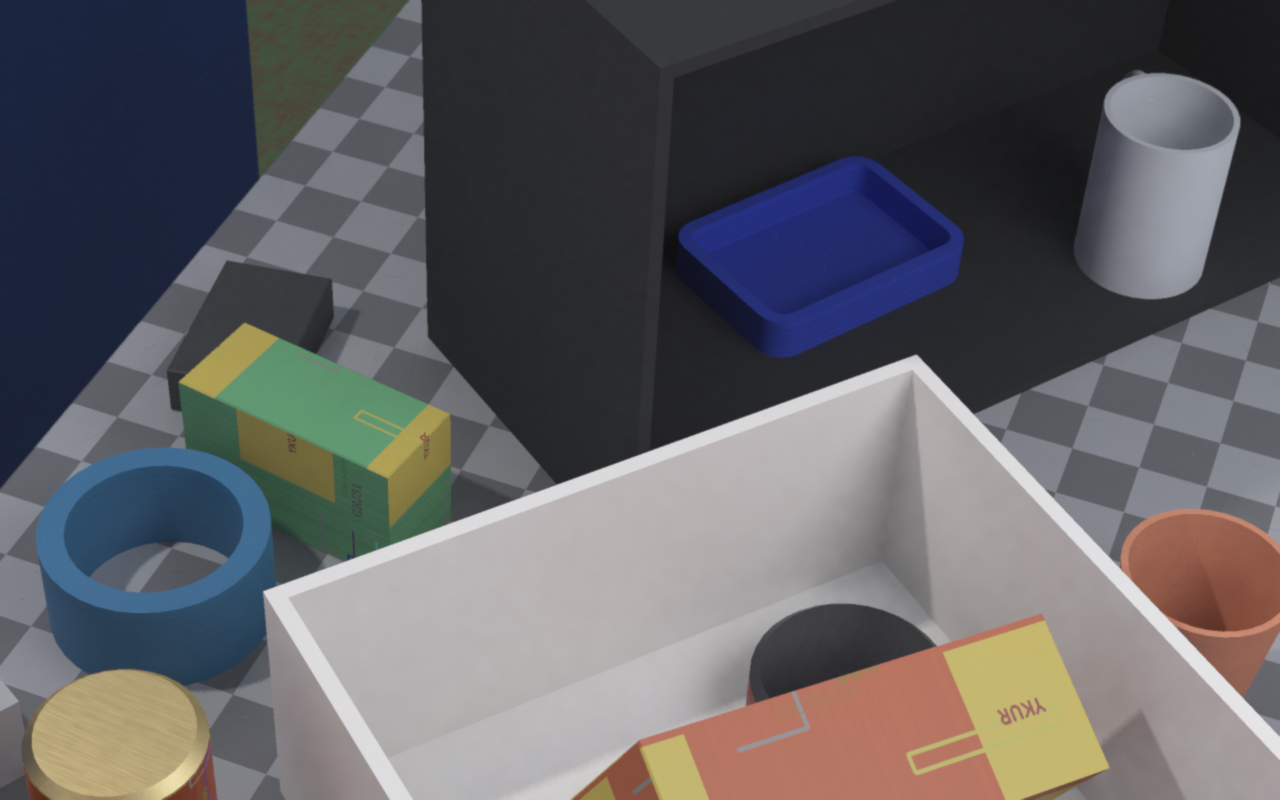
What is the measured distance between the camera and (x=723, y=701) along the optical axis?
1.058 meters

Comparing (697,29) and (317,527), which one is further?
(317,527)

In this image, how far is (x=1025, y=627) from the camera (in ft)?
3.058

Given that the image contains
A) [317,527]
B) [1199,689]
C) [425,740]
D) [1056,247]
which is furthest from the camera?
[1056,247]

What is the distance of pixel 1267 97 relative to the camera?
4.489 feet

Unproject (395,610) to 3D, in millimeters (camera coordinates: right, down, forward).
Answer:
(-96, 83, 970)

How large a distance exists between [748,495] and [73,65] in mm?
689

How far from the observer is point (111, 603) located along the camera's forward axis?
40.30 inches

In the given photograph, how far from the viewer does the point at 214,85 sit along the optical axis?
174.1cm

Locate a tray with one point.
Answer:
(818, 255)

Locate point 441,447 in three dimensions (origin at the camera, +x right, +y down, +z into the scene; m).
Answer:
(-0.088, 0.021, 1.095)

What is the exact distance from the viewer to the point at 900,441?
1073mm

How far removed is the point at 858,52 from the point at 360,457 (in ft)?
1.245

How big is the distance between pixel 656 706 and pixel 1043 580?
0.573 ft

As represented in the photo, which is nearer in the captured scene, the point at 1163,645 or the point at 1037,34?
the point at 1163,645

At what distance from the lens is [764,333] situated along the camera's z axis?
1.211 metres

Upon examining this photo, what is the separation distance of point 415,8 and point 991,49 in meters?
0.339

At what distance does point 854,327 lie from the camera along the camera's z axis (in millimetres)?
1237
